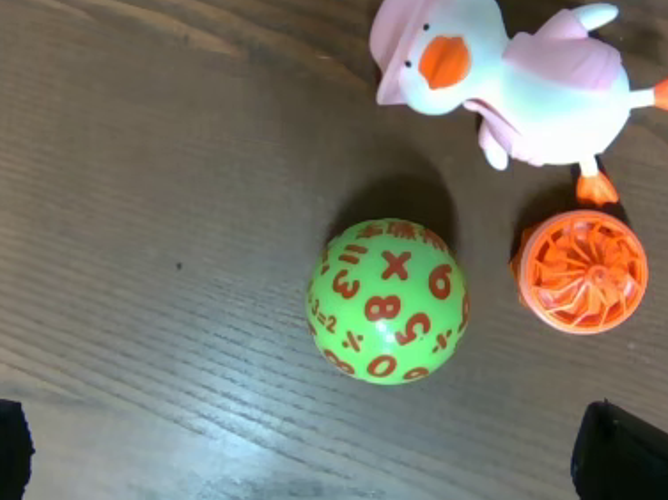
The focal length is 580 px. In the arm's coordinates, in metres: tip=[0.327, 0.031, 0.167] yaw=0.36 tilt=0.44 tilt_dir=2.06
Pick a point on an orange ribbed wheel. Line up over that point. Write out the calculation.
Orange ribbed wheel: pixel (583, 272)
Spot straight below the gripper: (308, 309)
Offset right in the image ≈ 0.113 m
Offset up in the image ≈ 0.015 m
Image right, in the arm's axes = (cos(yaw), sin(yaw)) = (cos(0.36), sin(0.36)) = (0.936, 0.352)
Image up, in the arm's axes = (-sin(yaw), cos(yaw)) = (-0.352, 0.936)
Move = offset right · image right + offset up · image up = 0.113 · (0.936, 0.352) + 0.015 · (-0.352, 0.936) = (0.100, 0.054) m
New position = tip + move = (0.327, 0.031) + (0.100, 0.054) = (0.427, 0.085) m
Distance to move = √(0.100² + 0.054²) = 0.114 m
Already lined up (within 0.02 m)? 0.114 ≥ 0.02, so no
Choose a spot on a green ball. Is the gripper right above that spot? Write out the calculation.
Green ball: pixel (387, 289)
Spot straight below the gripper: (308, 309)
Offset right in the image ≈ 0.029 m
Offset up in the image ≈ 0.011 m
Image right, in the arm's axes = (cos(yaw), sin(yaw)) = (cos(0.36), sin(0.36)) = (0.936, 0.352)
Image up, in the arm's axes = (-sin(yaw), cos(yaw)) = (-0.352, 0.936)
Move = offset right · image right + offset up · image up = 0.029 · (0.936, 0.352) + 0.011 · (-0.352, 0.936) = (0.023, 0.021) m
New position = tip + move = (0.327, 0.031) + (0.023, 0.021) = (0.350, 0.052) m
Distance to move = √(0.023² + 0.021²) = 0.031 m
Lined up (within 0.02 m)? 0.031 ≥ 0.02, so no
